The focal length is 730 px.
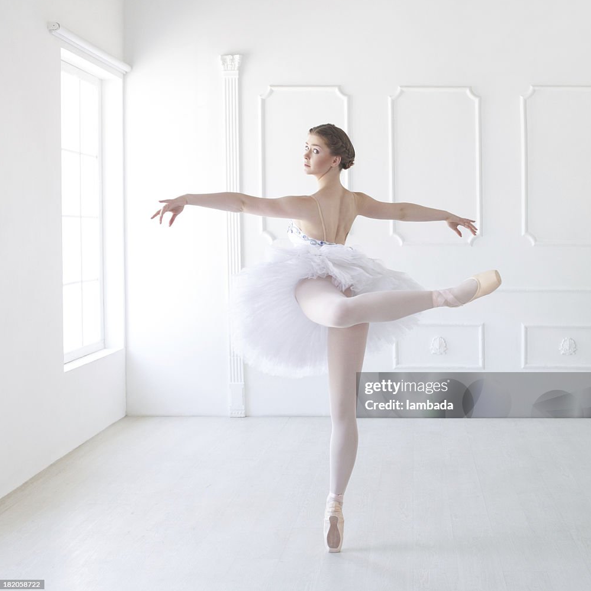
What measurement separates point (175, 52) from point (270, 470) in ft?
9.85

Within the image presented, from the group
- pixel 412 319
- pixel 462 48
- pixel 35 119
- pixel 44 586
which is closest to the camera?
pixel 44 586

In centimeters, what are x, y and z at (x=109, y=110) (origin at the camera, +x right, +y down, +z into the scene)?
(-131, -130, 514)

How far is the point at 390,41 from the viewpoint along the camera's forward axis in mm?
5034

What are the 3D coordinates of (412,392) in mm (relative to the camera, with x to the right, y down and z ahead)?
(821, 684, 5156)

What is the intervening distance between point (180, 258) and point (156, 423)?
45.6 inches

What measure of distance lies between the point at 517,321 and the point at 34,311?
3.17 m

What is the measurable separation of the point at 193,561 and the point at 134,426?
2289mm

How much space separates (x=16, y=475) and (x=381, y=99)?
332 cm

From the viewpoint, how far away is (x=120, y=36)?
5093 mm

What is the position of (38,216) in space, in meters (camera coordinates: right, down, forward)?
(-1.38, -0.42, 3.93)

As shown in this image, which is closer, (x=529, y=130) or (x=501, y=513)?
(x=501, y=513)

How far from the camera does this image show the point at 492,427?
4.81 meters

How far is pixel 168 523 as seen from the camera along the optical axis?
10.3ft

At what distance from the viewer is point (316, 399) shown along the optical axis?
5181 millimetres

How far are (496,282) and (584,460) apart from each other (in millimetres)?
2233

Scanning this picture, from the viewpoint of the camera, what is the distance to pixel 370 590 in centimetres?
250

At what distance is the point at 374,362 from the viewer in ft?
16.9

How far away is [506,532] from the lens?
3.00 meters

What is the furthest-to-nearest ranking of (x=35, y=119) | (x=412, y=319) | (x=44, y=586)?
1. (x=35, y=119)
2. (x=412, y=319)
3. (x=44, y=586)

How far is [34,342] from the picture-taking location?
3.89 meters

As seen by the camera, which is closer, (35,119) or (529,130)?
(35,119)

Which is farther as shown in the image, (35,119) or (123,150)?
(123,150)
